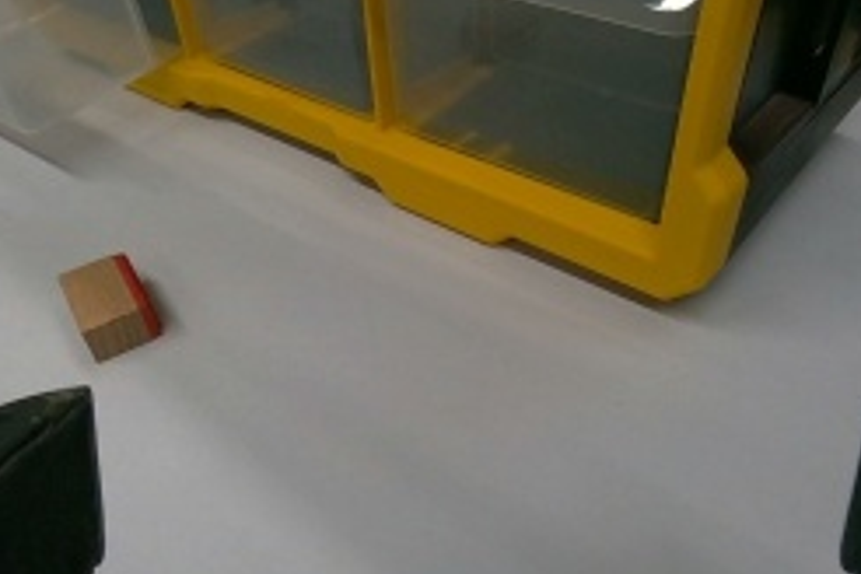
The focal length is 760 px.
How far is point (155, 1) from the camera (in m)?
0.340
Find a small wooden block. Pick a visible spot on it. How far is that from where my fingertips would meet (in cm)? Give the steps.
Where the fingertips would meet: pixel (454, 397), depth ≈ 11.2 cm
Small wooden block: pixel (120, 327), depth ≈ 25.1 cm
Forward = object depth - fingertip depth = 25.1 - 11.2 = 13.9 cm
Right of the fingertips ≈ -9.9 cm
Down from the fingertips ≈ -1.5 cm
Straight-line distance = sqrt(forward^2 + right^2 + down^2) = sqrt(13.9^2 + (-9.9)^2 + (-1.5)^2) = 17.1 cm
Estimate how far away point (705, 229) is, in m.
0.217
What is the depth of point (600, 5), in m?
0.196
